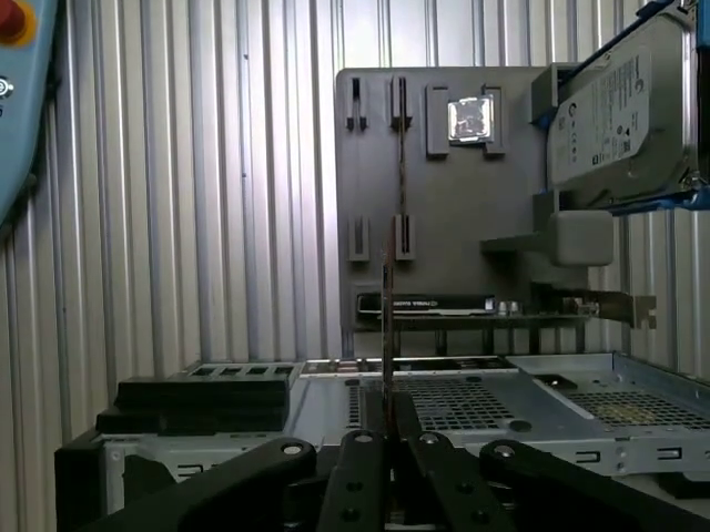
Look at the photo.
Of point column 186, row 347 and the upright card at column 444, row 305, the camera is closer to the upright card at column 444, row 305.
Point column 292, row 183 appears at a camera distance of 0.361 meters.
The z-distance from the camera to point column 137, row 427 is 0.209 meters.
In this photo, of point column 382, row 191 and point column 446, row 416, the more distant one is point column 382, row 191.
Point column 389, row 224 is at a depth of 0.355 meters.
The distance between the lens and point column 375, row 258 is 0.355 meters.
